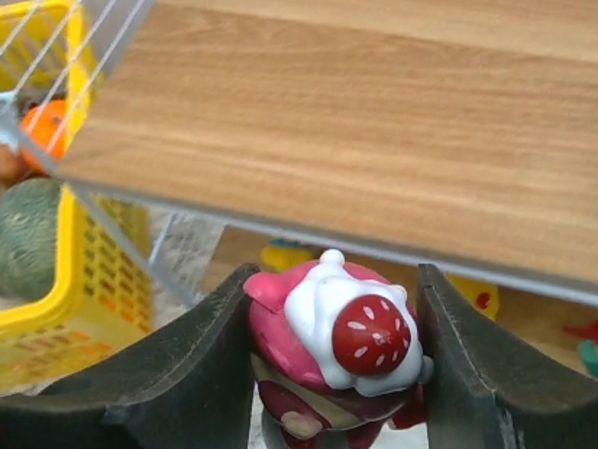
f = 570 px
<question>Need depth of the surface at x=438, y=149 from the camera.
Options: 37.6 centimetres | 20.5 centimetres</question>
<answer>20.5 centimetres</answer>
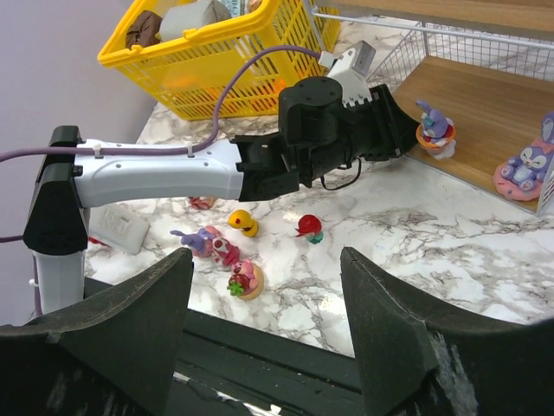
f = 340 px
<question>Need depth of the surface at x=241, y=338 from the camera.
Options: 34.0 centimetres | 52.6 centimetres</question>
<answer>52.6 centimetres</answer>
